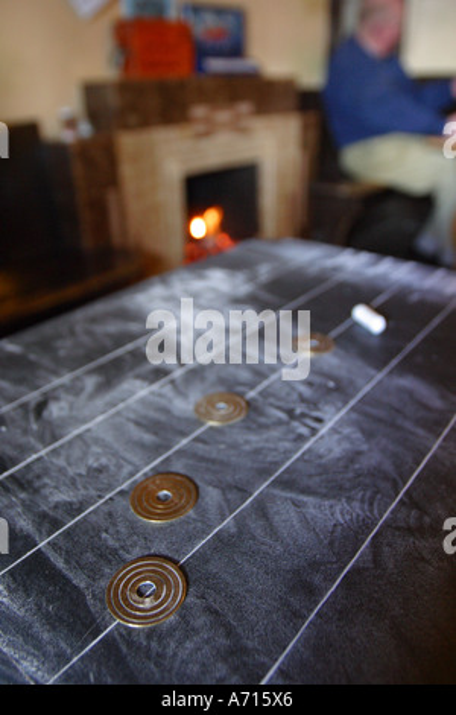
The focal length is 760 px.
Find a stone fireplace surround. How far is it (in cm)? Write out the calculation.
Position in the image: (183, 151)
Edge pixels: (73, 181), (316, 130)
Size in pixels = sqrt((316 - 73)^2 + (181 - 130)^2) = 248 px
Physical size: about 124.3 cm
Depth = focal length * physical size / size in pixels = 760 * 124.3 / 248 = 380.9 cm
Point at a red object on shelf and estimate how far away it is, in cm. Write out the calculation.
Position in the image: (155, 47)
Edge pixels: (116, 40), (193, 55)
Size in pixels = sqrt((193 - 116)^2 + (55 - 40)^2) = 78 px
Physical size: about 37.1 cm
Depth = focal length * physical size / size in pixels = 760 * 37.1 / 78 = 361.5 cm
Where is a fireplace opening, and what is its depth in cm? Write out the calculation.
Position in the image: (221, 210)
Edge pixels: (187, 262), (251, 165)
Size in pixels = sqrt((251 - 187)^2 + (262 - 165)^2) = 116 px
Physical size: about 67.2 cm
Depth = focal length * physical size / size in pixels = 760 * 67.2 / 116 = 440.3 cm
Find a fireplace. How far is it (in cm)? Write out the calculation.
Position in the image: (209, 160)
Edge pixels: (120, 195), (303, 165)
Size in pixels = sqrt((303 - 120)^2 + (195 - 165)^2) = 185 px
Physical size: about 96.1 cm
Depth = focal length * physical size / size in pixels = 760 * 96.1 / 185 = 394.8 cm
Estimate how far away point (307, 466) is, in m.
1.901
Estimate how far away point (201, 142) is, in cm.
390.6
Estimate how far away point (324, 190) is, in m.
4.337
